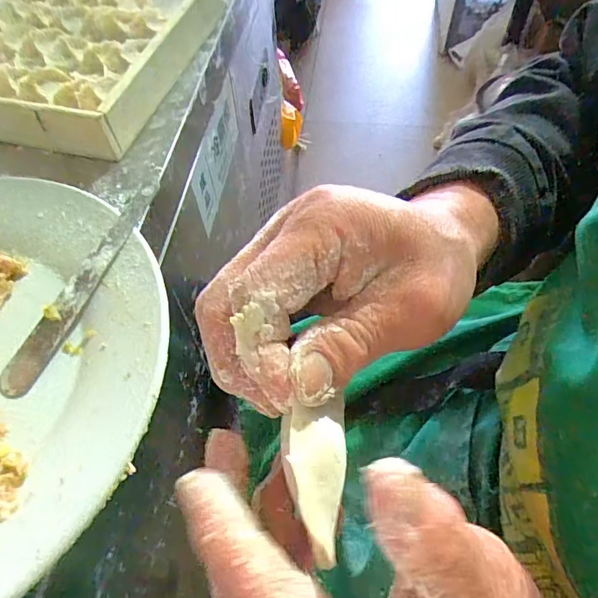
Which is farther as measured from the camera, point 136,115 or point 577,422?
point 136,115

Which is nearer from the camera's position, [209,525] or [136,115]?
[209,525]

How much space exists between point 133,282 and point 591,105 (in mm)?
286

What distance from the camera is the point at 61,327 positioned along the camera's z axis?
0.914 ft

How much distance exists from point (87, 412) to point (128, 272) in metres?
0.086

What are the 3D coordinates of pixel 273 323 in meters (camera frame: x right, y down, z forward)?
(-0.009, 0.009, 0.164)

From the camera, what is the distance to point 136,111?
393 millimetres

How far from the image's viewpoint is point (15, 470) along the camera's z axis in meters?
0.238

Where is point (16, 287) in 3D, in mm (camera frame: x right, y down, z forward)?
(-187, -7, 310)

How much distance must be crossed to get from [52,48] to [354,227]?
38.4cm

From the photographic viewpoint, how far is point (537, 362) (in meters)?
0.216

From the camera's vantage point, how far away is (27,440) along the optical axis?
0.250 metres

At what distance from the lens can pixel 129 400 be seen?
0.245 meters

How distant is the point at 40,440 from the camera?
0.250m

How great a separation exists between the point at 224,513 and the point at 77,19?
0.478m

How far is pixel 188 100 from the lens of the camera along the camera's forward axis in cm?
43.0

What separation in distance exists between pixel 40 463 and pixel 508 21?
6.721ft

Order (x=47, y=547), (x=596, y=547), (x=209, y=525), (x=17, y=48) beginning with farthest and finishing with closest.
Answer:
1. (x=17, y=48)
2. (x=47, y=547)
3. (x=596, y=547)
4. (x=209, y=525)

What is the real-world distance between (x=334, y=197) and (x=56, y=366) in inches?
7.80

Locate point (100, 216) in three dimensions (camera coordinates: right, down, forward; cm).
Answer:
(-13.2, -5.5, 31.2)

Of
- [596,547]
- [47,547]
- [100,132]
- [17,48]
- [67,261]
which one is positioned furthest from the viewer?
[17,48]

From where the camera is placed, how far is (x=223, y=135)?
564 mm
